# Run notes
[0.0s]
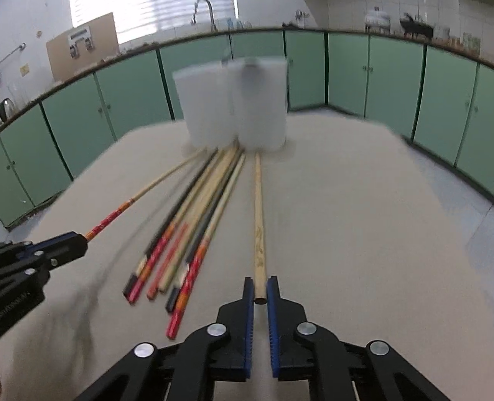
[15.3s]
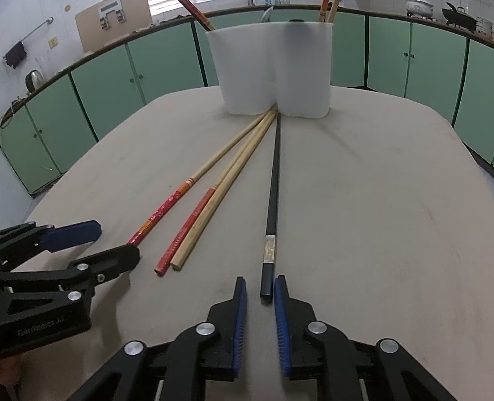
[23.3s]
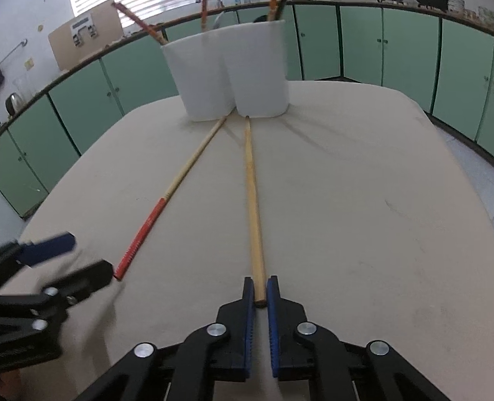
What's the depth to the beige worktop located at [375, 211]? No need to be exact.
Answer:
6 inches
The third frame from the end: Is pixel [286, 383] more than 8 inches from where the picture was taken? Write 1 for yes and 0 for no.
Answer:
0
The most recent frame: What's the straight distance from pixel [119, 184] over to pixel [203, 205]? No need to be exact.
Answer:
5 inches
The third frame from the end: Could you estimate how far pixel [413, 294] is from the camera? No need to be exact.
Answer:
5 inches
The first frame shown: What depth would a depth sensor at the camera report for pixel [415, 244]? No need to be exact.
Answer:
6 inches
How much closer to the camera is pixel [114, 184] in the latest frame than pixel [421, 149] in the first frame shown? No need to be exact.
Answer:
40 inches
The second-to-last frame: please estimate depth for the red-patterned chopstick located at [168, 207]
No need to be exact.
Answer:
7 inches
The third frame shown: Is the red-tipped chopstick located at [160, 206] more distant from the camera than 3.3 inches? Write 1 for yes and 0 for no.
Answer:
1
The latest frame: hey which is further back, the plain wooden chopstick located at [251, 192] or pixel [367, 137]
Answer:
pixel [367, 137]
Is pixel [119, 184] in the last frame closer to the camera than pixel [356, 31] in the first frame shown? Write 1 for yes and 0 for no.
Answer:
1
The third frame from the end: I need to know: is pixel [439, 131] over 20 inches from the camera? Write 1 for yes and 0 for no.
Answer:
1
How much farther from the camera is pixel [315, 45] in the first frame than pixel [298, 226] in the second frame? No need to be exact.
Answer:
58 inches
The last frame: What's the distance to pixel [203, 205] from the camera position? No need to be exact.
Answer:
7 inches
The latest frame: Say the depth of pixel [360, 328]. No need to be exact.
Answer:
4 inches
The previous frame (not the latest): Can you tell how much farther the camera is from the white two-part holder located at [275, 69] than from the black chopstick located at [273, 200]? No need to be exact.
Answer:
3 inches
